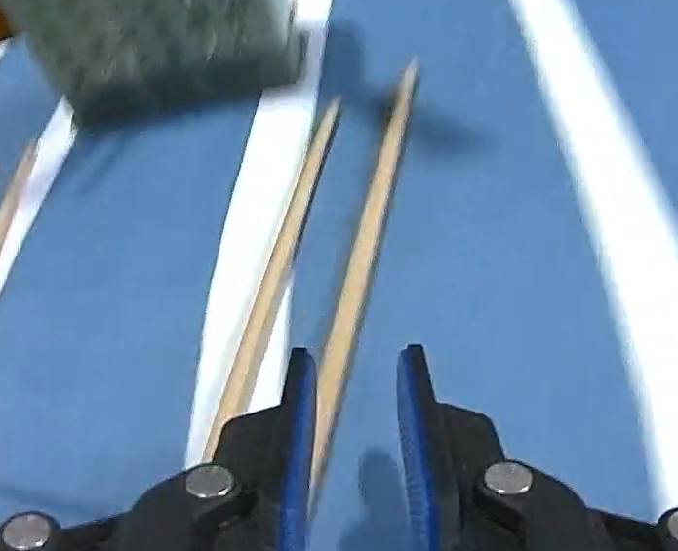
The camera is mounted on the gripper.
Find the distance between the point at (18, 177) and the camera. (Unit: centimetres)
27.6 cm
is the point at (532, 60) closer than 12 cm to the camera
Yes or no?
No
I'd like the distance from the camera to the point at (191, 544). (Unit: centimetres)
6.9 cm
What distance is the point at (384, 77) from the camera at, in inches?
10.3 in
